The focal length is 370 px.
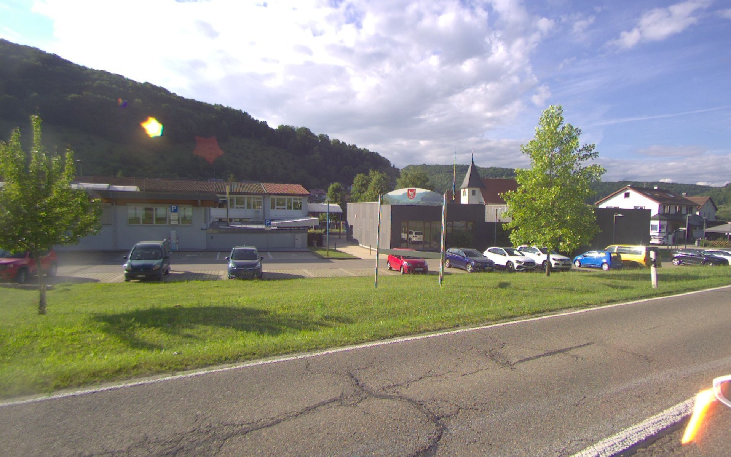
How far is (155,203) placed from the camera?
31718 millimetres

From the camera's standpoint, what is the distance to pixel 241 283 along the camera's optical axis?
16.8 meters

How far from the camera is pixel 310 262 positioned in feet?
88.2

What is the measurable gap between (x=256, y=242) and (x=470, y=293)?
2837 cm

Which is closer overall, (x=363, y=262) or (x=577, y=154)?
(x=577, y=154)

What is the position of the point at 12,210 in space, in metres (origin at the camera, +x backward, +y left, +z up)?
(-8.62, 8.18, 0.47)

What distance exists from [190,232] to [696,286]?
33399 mm

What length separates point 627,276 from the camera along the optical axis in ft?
51.2

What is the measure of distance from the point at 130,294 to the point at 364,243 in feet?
101

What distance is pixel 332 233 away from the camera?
2452 inches

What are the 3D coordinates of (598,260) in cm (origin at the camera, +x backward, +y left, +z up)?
(-2987, -1836, -222)

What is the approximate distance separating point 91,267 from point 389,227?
23515 mm

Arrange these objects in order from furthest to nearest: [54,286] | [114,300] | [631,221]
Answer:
1. [631,221]
2. [54,286]
3. [114,300]

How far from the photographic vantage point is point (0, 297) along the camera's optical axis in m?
12.5

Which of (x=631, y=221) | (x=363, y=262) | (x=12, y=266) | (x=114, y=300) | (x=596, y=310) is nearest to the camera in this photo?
(x=596, y=310)

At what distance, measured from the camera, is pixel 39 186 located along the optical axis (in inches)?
364

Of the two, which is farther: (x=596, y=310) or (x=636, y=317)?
(x=596, y=310)

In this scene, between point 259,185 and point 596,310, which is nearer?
point 596,310

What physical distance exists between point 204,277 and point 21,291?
667 cm

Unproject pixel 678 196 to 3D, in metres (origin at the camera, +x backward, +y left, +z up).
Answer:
(-74.33, -61.55, 6.55)

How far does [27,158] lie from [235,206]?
43.1 meters

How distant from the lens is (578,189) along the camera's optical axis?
16941mm

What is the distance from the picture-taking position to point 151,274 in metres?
18.0
